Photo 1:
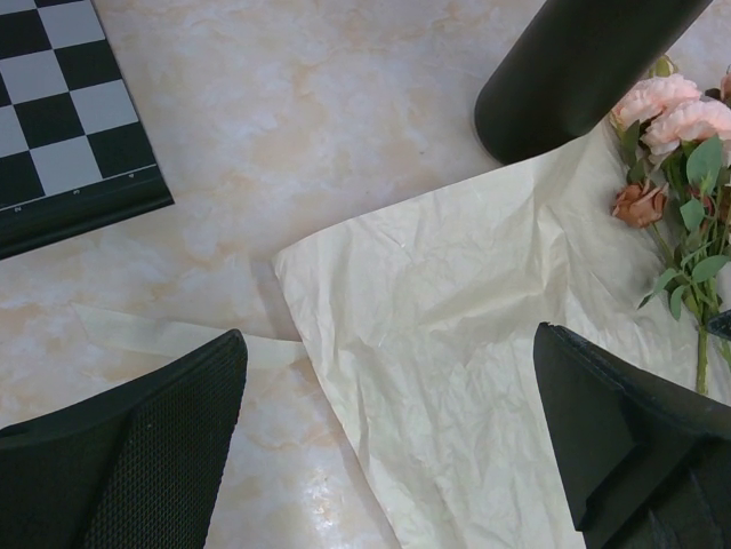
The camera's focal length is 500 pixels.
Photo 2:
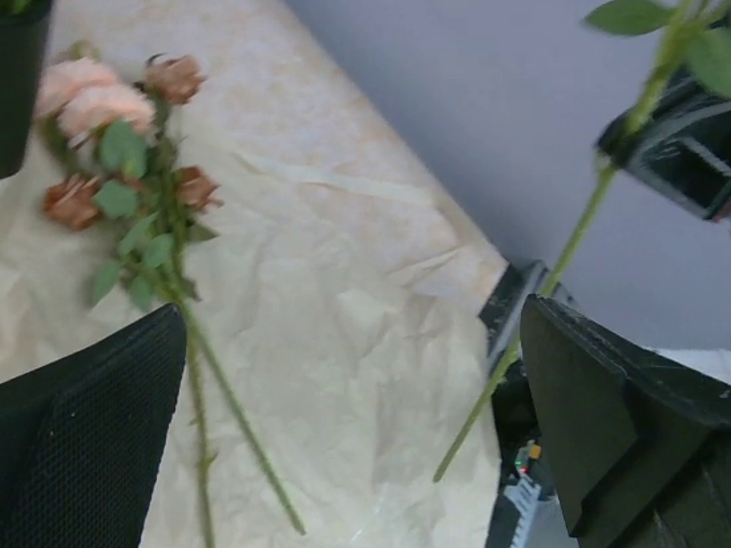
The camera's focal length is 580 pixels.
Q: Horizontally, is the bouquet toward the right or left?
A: Left
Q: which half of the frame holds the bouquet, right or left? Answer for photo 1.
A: Right
